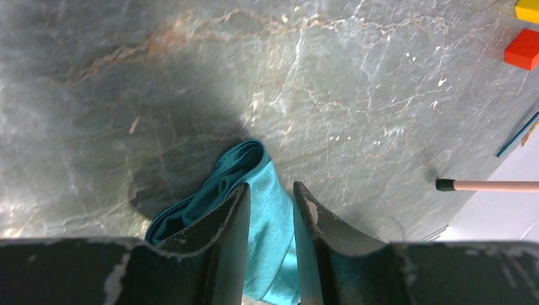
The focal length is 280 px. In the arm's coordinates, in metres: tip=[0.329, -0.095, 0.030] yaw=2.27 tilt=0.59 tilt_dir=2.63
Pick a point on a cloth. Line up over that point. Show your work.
Cloth: at (244, 165)
Going straight down, the gripper lands at: (262, 178)
Error right in the picture: about -0.008 m
Error up in the picture: about 0.008 m
Picture right, in the arm's axes = (cos(yaw), sin(yaw)) = (cos(2.27), sin(2.27)) = (-0.644, 0.765)
Picture up, in the arm's axes = (-sin(yaw), cos(yaw)) = (-0.765, -0.644)
Move = error right * picture right + error up * picture up = -0.008 * (-0.644, 0.765) + 0.008 * (-0.765, -0.644) = (-0.001, -0.011) m
New position = tip + move = (0.329, -0.095) + (-0.001, -0.011) = (0.328, -0.106) m
Length of the move = sqrt((-0.001)^2 + (-0.011)^2) = 0.011 m
Already lined up (within 0.02 m)? 0.011 < 0.02, so yes
